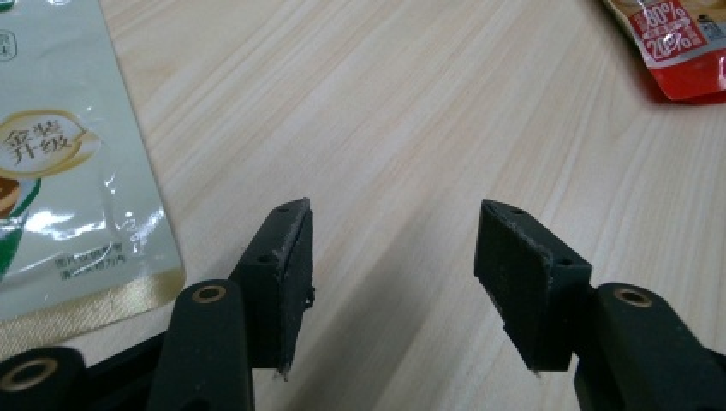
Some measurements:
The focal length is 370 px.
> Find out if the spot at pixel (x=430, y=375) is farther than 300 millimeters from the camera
No.
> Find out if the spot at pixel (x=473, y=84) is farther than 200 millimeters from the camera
No.
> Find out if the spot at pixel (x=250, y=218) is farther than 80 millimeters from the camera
Yes.
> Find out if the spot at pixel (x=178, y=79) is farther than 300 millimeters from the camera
No.
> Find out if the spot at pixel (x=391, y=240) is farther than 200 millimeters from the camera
No.
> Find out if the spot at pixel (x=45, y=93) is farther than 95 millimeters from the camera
Yes.
